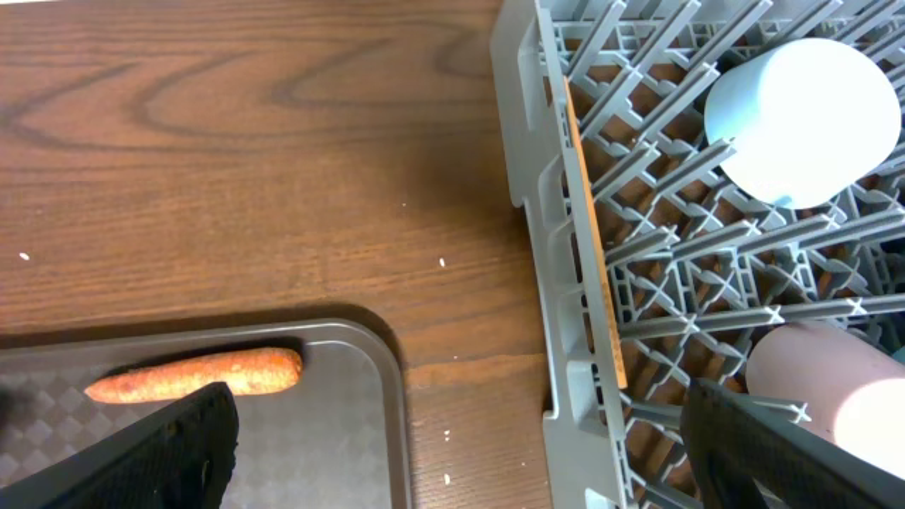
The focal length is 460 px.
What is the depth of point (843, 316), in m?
0.310
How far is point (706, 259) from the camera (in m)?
0.350
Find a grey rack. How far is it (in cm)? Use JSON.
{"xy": [557, 269], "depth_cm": 28.1}
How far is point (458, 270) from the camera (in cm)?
34.4
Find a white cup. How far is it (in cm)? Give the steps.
Pixel: (799, 120)
Opposite edges: (767, 51), (840, 191)
Size in pixels = sqrt((840 - 767)^2 + (191 - 51)^2) = 158 px
Actual size: about 10.3 cm
Distance = focal length * actual size / size in pixels = 460 * 10.3 / 158 = 30.0 cm
